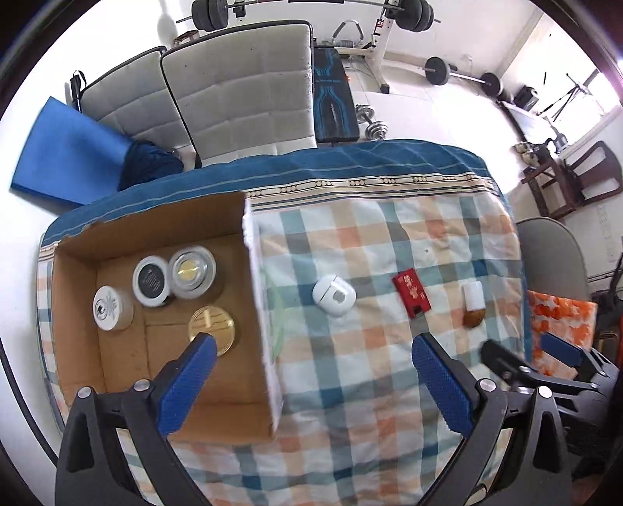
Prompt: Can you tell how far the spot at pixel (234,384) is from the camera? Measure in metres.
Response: 0.280 m

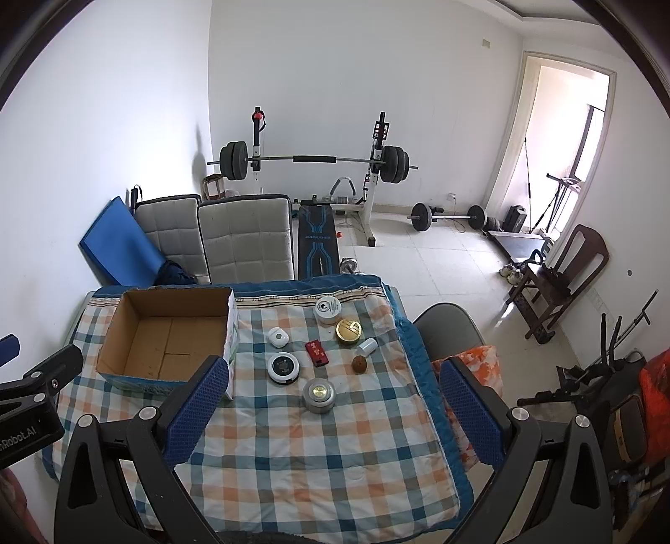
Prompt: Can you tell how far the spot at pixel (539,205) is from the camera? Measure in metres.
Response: 2.607 m

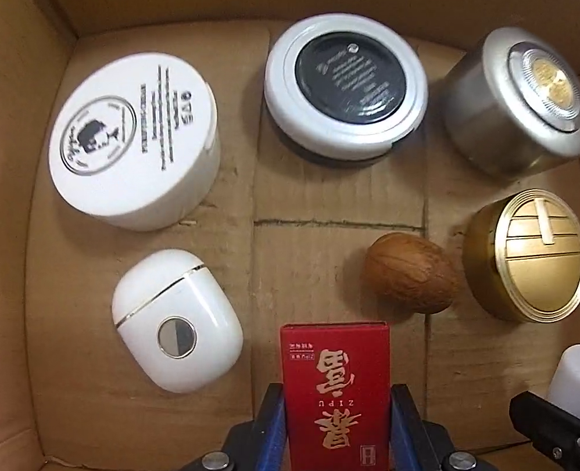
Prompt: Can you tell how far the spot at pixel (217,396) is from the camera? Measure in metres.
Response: 0.140 m

